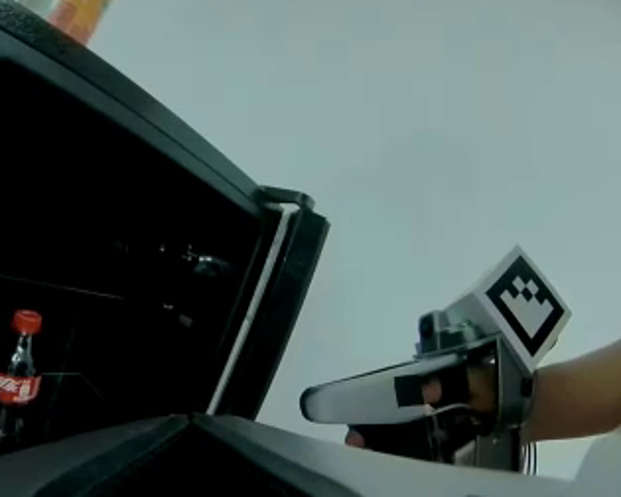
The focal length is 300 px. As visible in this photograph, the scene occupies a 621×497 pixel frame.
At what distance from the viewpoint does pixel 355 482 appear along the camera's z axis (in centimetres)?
6.4

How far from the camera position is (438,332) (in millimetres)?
256

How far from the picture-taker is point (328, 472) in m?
0.066

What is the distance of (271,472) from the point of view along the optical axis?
63 mm

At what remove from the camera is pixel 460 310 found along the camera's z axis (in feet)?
0.784

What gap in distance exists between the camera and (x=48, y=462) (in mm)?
42

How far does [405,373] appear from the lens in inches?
7.91

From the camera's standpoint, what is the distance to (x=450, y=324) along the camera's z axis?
252mm

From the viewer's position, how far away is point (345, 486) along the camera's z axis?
0.202 feet
